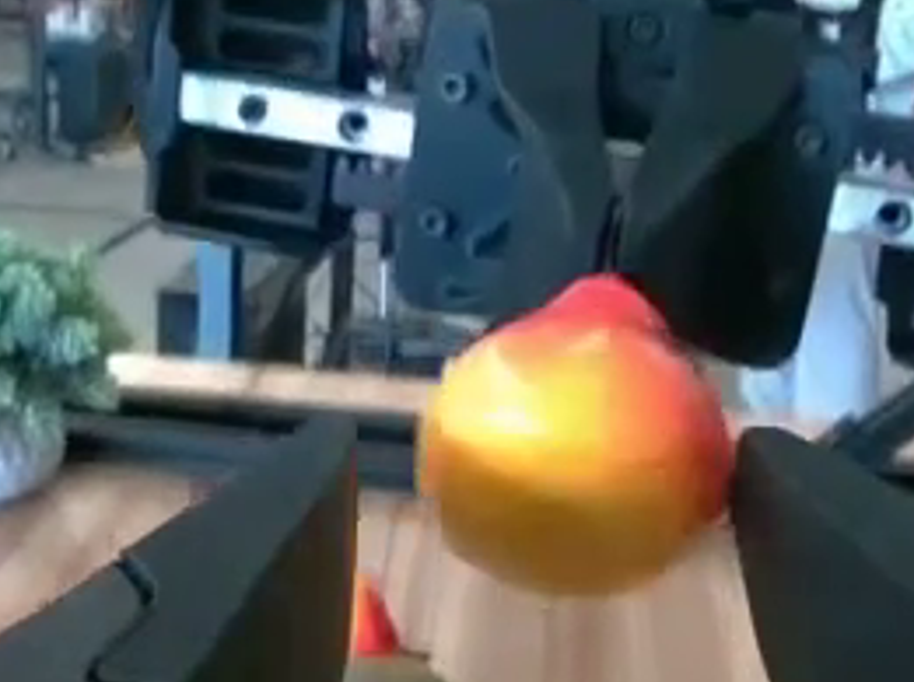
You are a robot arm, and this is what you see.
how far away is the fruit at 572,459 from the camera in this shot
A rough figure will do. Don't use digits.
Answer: one hundred ten millimetres
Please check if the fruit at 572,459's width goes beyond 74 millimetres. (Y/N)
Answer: N
